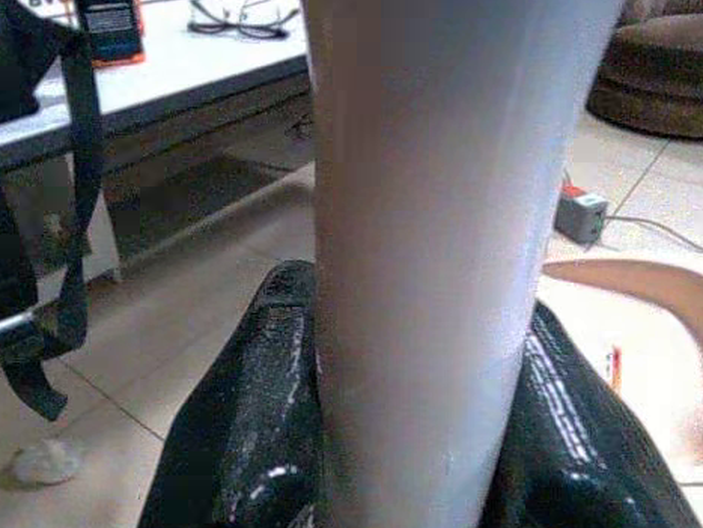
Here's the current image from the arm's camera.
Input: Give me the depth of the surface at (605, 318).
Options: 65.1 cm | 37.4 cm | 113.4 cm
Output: 65.1 cm
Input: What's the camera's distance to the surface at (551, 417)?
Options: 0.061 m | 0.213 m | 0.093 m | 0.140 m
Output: 0.061 m
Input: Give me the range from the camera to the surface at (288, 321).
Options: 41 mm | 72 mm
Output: 72 mm
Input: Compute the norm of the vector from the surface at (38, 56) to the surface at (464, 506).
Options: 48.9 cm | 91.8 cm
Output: 48.9 cm
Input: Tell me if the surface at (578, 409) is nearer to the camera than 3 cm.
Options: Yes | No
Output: No
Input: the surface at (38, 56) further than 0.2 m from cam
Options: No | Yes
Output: Yes
